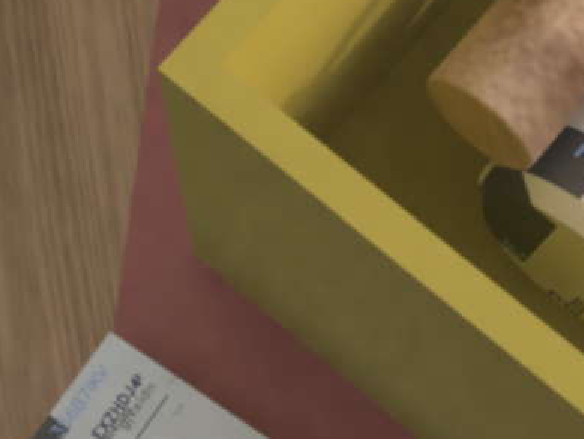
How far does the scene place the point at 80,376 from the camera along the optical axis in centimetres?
49.7

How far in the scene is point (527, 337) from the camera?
1.122 feet

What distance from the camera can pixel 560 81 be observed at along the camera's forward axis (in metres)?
0.436

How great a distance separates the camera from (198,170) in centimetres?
41.2

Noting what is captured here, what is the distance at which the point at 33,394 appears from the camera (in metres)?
0.509

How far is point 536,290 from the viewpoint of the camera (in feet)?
1.692

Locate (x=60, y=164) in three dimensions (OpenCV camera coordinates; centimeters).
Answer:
(-7.4, -1.8, 52.8)

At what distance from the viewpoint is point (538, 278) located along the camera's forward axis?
1.656ft

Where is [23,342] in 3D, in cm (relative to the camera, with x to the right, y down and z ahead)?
(-8.4, 3.8, 51.3)

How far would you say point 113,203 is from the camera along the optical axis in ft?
1.721

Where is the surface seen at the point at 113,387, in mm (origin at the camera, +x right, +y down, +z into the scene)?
(-54, 51, 497)

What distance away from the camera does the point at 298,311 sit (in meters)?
0.476
